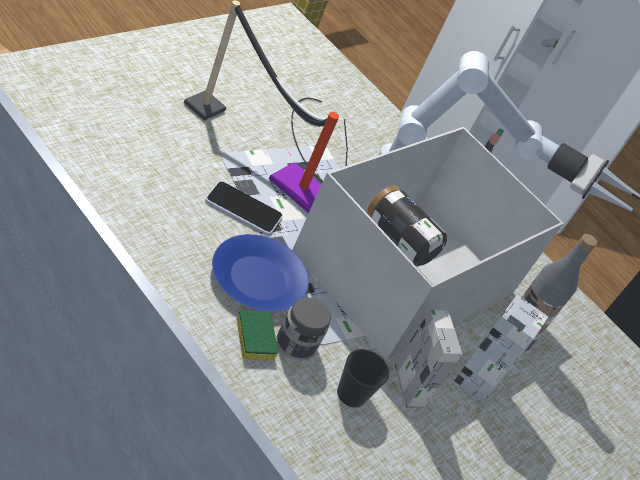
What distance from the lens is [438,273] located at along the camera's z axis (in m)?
2.00

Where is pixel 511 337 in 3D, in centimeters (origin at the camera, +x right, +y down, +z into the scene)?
(34.1, 17.4, 168.2)

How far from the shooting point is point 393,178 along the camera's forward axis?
1.96m

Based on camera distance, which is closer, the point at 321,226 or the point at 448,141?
the point at 321,226

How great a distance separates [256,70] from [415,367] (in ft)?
3.03

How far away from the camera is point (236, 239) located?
6.060ft

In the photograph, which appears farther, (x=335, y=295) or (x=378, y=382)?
(x=335, y=295)

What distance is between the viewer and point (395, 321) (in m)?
1.74

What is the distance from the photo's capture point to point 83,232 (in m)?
1.50

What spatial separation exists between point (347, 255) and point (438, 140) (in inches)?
13.95

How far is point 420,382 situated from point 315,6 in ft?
7.37

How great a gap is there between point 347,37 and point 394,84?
1.043 feet

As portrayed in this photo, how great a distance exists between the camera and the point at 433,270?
6.548ft

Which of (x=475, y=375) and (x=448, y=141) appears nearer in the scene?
(x=475, y=375)

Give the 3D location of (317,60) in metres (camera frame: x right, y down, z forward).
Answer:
(-0.006, -0.456, 2.398)

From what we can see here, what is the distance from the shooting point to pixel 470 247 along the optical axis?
2.08 m

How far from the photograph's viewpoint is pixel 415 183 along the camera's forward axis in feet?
6.72
